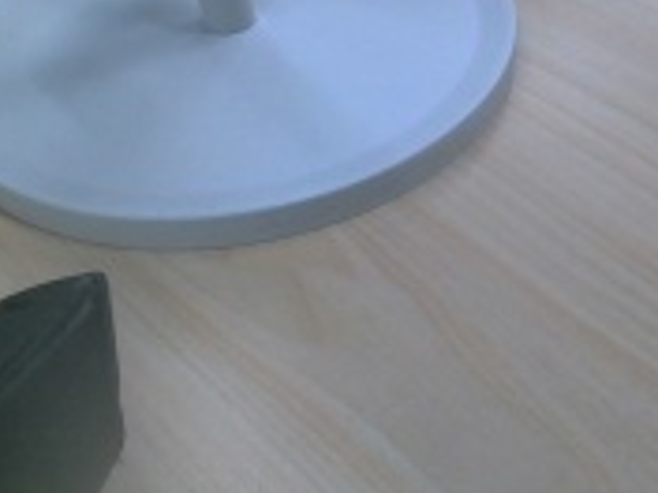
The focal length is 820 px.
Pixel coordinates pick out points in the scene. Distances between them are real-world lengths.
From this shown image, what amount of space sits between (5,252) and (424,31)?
0.155 meters

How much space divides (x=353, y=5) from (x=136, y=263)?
130 mm

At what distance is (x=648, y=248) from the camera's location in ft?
0.726

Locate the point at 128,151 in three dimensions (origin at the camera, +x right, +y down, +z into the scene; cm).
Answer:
(-6.1, -2.9, 25.8)

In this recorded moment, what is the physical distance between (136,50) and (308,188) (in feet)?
0.334

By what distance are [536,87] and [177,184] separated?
0.125 metres

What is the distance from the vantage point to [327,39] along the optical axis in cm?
29.0

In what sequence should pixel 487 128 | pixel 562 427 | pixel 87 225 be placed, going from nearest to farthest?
pixel 562 427 → pixel 87 225 → pixel 487 128

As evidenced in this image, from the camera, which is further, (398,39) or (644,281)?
(398,39)

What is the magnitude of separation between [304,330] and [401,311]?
2.6cm

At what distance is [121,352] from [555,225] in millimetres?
124

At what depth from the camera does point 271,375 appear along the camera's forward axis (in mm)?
206

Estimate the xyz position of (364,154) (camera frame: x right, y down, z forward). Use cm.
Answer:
(1.1, -2.7, 24.5)

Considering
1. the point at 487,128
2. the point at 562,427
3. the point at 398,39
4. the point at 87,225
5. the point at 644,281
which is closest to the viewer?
the point at 562,427

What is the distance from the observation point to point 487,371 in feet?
0.656

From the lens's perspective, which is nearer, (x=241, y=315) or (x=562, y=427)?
(x=562, y=427)

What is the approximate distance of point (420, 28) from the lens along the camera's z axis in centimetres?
28.9

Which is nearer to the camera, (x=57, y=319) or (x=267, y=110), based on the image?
(x=57, y=319)

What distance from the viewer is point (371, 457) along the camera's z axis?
0.187 m

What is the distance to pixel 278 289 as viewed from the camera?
0.226 meters

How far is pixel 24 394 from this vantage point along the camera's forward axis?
0.075 meters

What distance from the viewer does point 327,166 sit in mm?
243

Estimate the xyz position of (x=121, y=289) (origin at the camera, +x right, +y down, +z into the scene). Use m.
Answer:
(-0.057, 0.012, 0.232)
